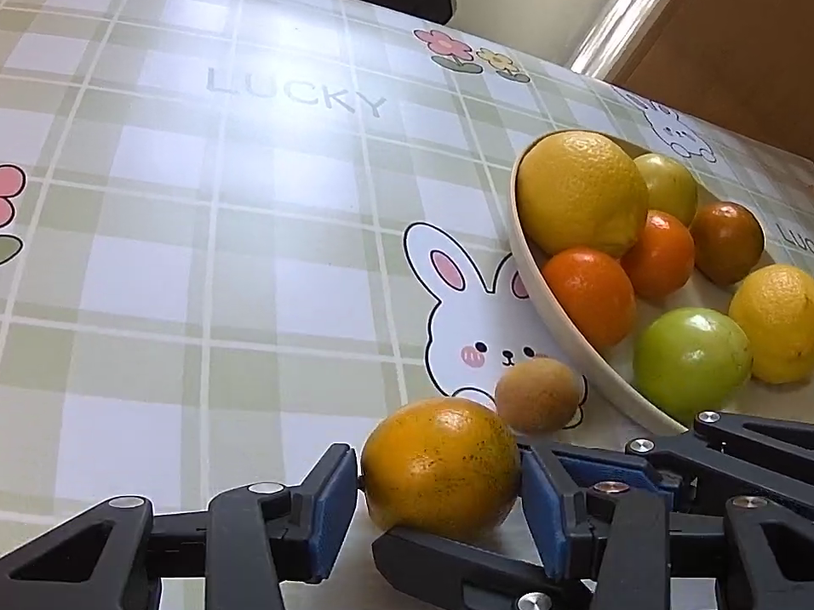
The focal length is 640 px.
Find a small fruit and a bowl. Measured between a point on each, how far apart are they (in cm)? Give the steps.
Small fruit: pixel (537, 392), depth ≈ 20.3 cm
Bowl: pixel (564, 323), depth ≈ 21.8 cm
Difference in the image plane ≈ 2.5 cm
Depth difference = 21.8 − 20.3 = 1.5 cm
Total distance = √(difference in the image plane² + depth difference²) = √(2.5² + 1.5²) = 2.9 cm
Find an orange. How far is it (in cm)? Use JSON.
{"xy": [439, 479], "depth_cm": 13.4}
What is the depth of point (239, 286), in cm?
20.2
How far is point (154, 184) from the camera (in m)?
0.21
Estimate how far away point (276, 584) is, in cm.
7.3
